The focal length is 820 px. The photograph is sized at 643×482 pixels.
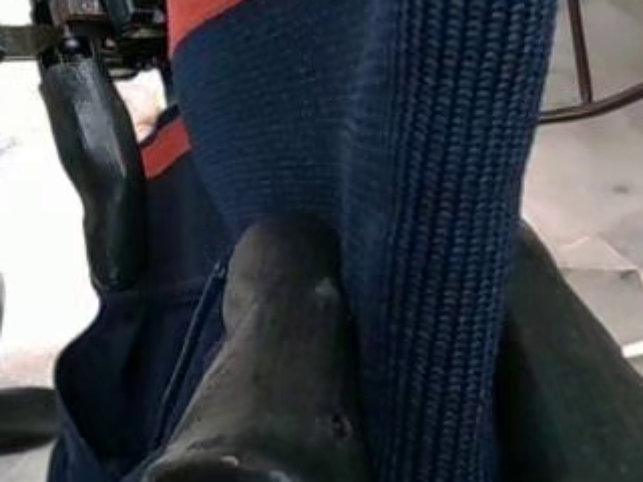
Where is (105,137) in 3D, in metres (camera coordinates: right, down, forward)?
(-0.069, -0.033, 0.256)

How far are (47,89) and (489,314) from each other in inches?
9.16

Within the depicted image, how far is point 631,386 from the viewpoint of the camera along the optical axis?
2.48 inches

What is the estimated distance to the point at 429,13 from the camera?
58 mm

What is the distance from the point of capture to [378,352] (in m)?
0.062

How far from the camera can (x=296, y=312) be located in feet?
0.217

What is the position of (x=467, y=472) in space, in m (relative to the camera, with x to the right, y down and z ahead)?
(0.010, 0.017, 0.059)

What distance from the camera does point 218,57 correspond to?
0.123m

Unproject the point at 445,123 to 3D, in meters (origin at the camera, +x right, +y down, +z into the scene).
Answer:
(0.009, -0.008, 0.058)

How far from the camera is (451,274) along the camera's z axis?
0.059 meters

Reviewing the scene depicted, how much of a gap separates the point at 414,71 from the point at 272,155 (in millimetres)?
56

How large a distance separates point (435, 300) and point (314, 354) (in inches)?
0.40

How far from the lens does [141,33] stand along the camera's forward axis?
0.882ft

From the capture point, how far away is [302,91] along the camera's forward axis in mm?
103

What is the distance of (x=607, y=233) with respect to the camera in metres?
1.190

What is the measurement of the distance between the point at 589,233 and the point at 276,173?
3.742 ft
